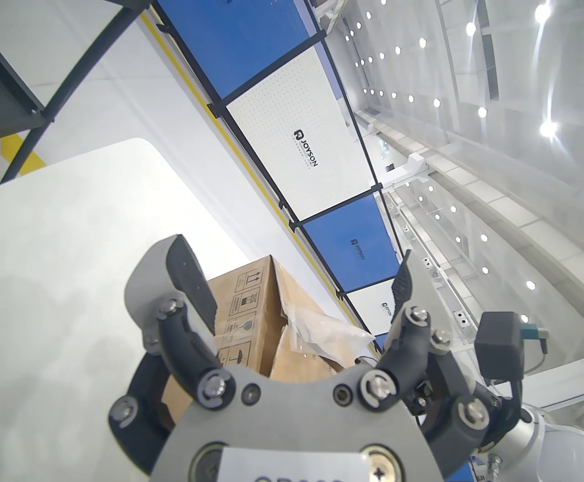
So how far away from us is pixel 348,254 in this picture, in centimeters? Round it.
Roughly 302 cm
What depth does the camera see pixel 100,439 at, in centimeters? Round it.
Roughly 20 cm
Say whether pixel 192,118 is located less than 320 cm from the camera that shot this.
Yes
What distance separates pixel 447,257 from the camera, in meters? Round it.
Roughly 6.27 m
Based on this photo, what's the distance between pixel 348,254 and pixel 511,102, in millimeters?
Roughly 4612 mm
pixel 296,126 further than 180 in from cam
No
